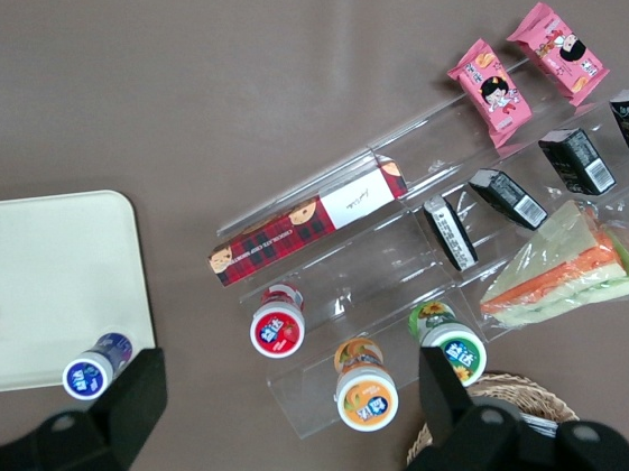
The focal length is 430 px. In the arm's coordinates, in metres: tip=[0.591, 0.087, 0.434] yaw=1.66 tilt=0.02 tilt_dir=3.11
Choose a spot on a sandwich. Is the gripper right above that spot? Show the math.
Sandwich: at (573, 264)
Going straight down, the gripper lands at: (315, 218)
Offset right in the image ≈ 0.225 m
Offset up in the image ≈ -0.028 m
Image right, in the arm's axes = (cos(yaw), sin(yaw)) = (cos(1.66), sin(1.66)) = (-0.089, 0.996)
Image up, in the arm's axes = (-sin(yaw), cos(yaw)) = (-0.996, -0.089)
Move = offset right · image right + offset up · image up = 0.225 · (-0.089, 0.996) + (-0.028) · (-0.996, -0.089) = (0.008, 0.227) m
Goal = tip + move = (0.591, 0.087) + (0.008, 0.227) = (0.599, 0.314) m
Distance to move = √(0.008² + 0.227²) = 0.227 m
Lined up (within 0.02 m)? 0.227 ≥ 0.02, so no
